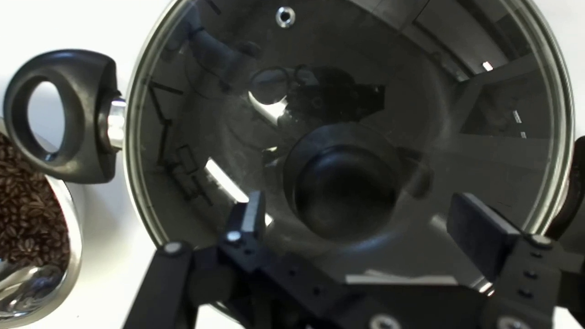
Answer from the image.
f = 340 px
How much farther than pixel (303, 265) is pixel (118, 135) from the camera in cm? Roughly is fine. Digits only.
10

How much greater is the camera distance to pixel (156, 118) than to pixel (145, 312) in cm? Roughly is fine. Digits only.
13

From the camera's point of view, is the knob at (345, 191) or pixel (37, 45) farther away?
pixel (37, 45)

